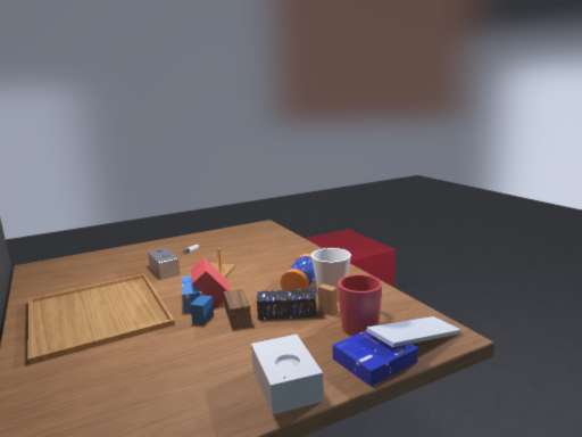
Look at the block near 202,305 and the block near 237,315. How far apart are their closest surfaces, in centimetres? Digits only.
2.4

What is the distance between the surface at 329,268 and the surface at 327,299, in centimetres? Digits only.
7.0

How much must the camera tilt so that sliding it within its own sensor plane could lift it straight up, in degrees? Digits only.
16

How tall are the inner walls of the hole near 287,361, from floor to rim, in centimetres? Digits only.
0.6

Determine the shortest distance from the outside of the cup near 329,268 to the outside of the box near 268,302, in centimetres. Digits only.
3.3

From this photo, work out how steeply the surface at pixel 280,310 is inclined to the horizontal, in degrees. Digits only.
90

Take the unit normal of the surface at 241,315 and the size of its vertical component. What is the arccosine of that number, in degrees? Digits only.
90

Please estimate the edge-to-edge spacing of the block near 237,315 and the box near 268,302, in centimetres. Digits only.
1.5

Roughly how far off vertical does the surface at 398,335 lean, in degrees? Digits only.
78

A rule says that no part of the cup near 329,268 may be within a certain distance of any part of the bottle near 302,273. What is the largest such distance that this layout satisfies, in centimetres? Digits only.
1.2

